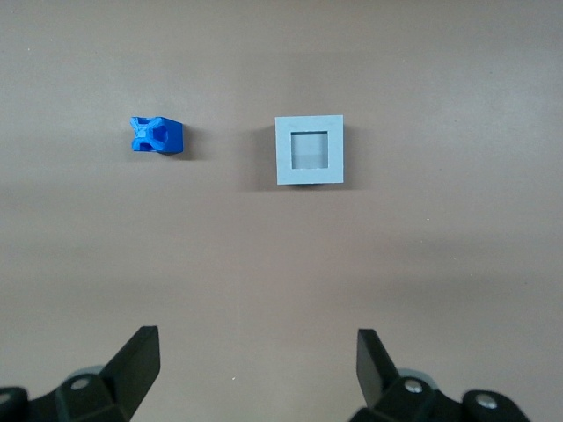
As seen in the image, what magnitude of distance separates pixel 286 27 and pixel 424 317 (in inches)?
20.26

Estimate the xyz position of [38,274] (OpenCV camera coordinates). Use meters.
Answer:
(-0.419, 0.107, 0.568)

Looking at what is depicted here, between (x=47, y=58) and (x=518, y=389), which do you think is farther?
(x=518, y=389)

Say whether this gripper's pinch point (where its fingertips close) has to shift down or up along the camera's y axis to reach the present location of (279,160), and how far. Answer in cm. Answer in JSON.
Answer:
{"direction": "up", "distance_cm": 12.2}

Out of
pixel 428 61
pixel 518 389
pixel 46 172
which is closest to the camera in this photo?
pixel 428 61

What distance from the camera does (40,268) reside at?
567mm

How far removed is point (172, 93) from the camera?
0.522 meters

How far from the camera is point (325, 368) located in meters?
0.584

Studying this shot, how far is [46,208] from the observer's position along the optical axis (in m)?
0.552

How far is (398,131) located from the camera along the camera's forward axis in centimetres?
52.3

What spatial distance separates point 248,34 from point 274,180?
0.223 meters

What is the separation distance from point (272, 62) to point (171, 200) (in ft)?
0.872

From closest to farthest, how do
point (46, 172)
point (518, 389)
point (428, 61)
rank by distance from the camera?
point (428, 61), point (46, 172), point (518, 389)

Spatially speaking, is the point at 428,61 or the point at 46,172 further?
the point at 46,172

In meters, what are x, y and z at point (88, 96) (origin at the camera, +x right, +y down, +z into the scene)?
(-0.308, -0.181, 0.525)

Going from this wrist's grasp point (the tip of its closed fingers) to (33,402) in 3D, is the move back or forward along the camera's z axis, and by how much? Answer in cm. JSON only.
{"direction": "back", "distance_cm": 6.0}

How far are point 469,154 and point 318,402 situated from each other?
488mm

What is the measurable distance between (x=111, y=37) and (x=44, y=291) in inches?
17.02

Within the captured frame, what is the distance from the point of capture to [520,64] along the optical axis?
506 mm

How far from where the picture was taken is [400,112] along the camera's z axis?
0.519 metres

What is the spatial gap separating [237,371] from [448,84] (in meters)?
0.581

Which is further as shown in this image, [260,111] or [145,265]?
[145,265]

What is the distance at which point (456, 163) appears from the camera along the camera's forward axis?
529 millimetres

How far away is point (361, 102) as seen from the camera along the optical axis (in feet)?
1.700

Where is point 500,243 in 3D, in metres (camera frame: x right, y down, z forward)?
(0.350, 0.051, 0.545)

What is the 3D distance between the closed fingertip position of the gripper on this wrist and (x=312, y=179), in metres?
0.319

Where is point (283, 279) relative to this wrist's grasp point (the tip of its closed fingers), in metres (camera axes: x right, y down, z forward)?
(0.007, 0.059, 0.407)
